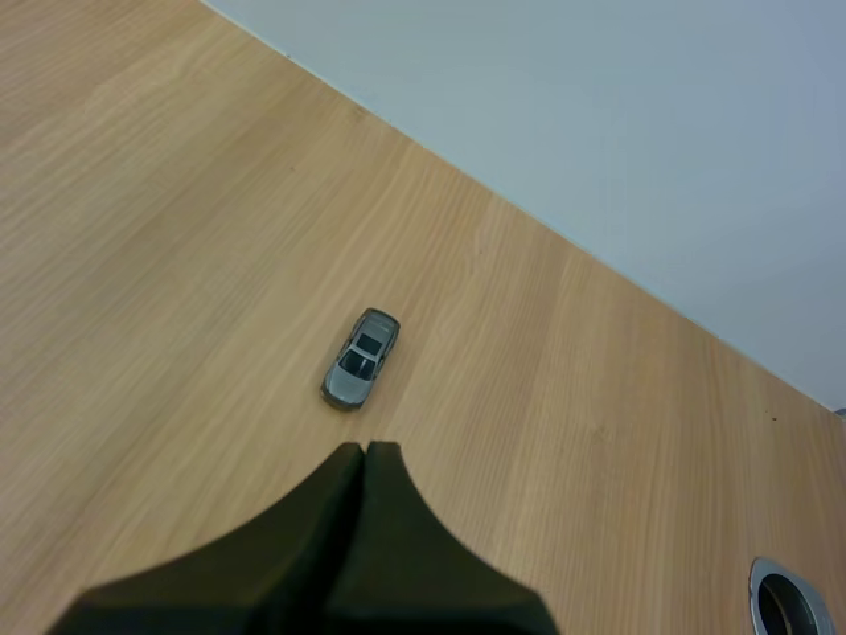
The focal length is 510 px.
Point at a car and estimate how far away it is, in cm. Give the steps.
Pixel: (350, 377)
Opposite edges: (334, 406), (388, 314)
Apparent size = √((388 - 334)² + (406 - 314)²) = 107 px
Real size ≈ 6.5 cm
Depth = focal length × real size / apparent size = 510 × 6.5 / 107 = 31.0 cm
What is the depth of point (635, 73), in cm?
33.0
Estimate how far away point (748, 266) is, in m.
0.410
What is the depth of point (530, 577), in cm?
29.6
